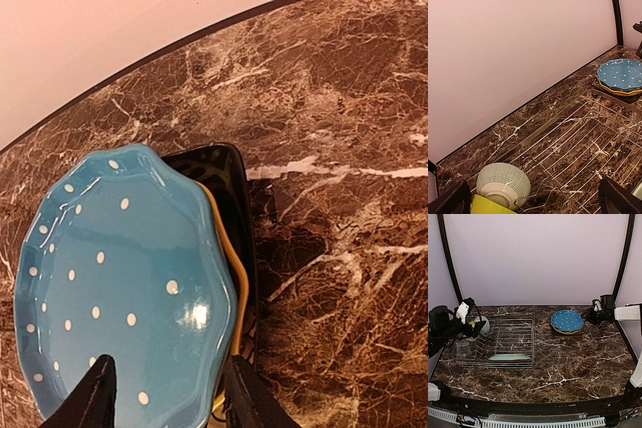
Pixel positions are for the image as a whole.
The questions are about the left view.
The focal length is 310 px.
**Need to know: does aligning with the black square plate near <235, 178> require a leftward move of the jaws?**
no

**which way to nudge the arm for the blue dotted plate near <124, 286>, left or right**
The blue dotted plate near <124, 286>? left.

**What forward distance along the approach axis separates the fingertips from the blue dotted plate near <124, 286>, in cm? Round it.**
I'd say 7 centimetres.

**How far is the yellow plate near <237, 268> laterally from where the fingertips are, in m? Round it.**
Estimate: 0.03 metres to the right.

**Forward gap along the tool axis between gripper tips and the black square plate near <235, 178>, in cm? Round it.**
Approximately 10 centimetres.

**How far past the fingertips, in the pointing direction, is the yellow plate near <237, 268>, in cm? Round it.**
About 5 centimetres along the axis.

